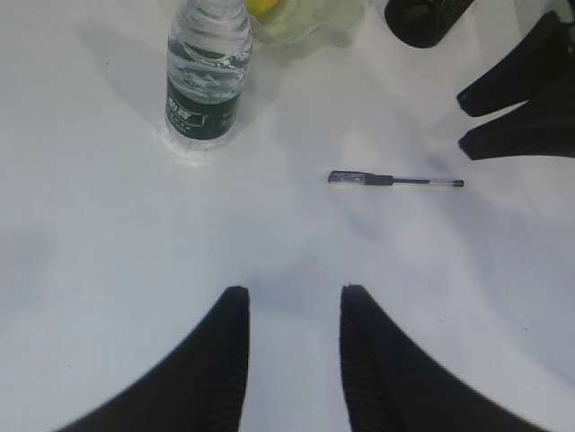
<question>Along the approach direction, how far is the bottle at <210, 33> past the fingertips (mm)?</question>
<answer>I'd say 194 mm.</answer>
<question>For alignment with the bottle at <210, 33>, is a rightward move of the end effector required?</question>
<answer>no</answer>
<question>Self-check: in my camera frame, up or down to aim at the bottle at <210, 33>?</question>
<answer>That's a move up.</answer>
